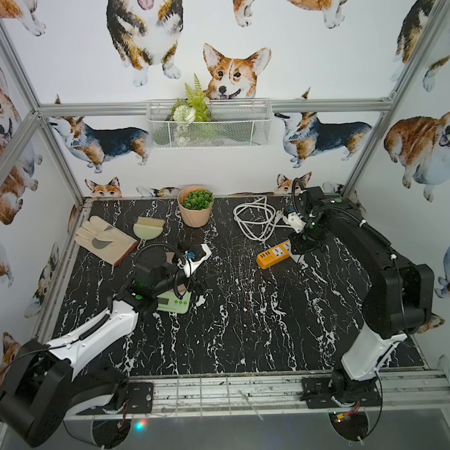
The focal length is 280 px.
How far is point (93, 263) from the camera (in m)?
1.03
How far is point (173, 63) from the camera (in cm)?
86.0
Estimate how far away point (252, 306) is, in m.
0.92
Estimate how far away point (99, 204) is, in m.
1.24
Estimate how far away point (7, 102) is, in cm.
81.9
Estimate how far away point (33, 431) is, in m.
0.40
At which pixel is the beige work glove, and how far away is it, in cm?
(111, 245), 107.9 cm
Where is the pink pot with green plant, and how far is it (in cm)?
(195, 201), 104.4 cm
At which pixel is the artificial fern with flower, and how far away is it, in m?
(192, 108), 0.834 m
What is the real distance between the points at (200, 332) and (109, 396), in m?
0.32
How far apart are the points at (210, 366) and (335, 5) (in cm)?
106.0
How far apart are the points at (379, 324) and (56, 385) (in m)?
0.54
